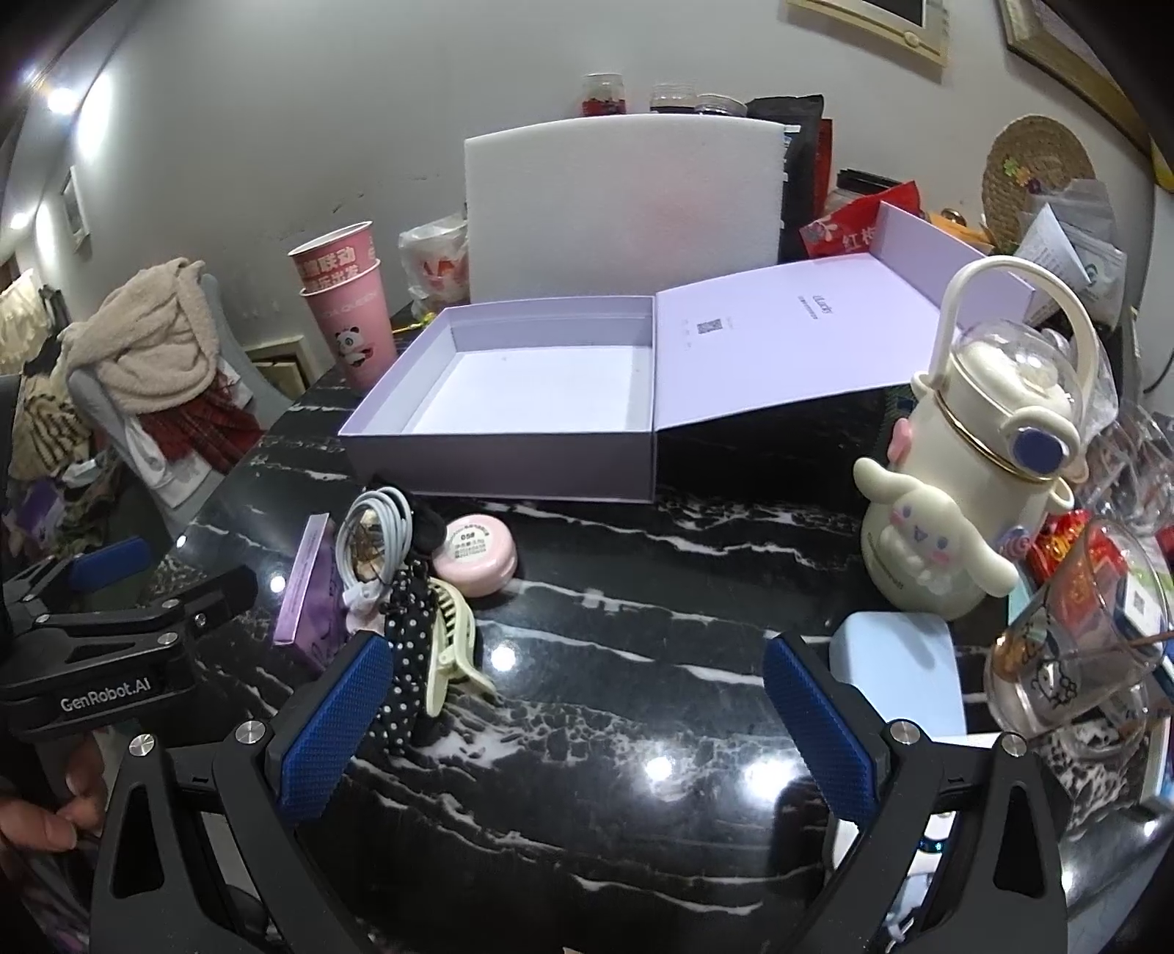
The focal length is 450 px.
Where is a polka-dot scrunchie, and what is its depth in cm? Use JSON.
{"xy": [403, 660], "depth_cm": 19.7}
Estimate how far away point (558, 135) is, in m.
0.339
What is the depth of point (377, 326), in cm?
38.7
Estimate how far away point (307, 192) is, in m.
0.611
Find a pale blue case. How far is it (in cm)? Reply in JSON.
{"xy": [902, 674], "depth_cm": 15.9}
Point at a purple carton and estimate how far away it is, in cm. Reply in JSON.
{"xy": [308, 587], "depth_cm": 20.6}
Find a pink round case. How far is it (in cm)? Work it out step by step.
Location: (478, 553)
Edges: (444, 541), (515, 571)
Size in the image = √((515 − 444)² + (571 − 541)²) = 77 px
Real size ≈ 4.5 cm
Distance = focal length × real size / size in the image = 450 × 4.5 / 77 = 26.3 cm
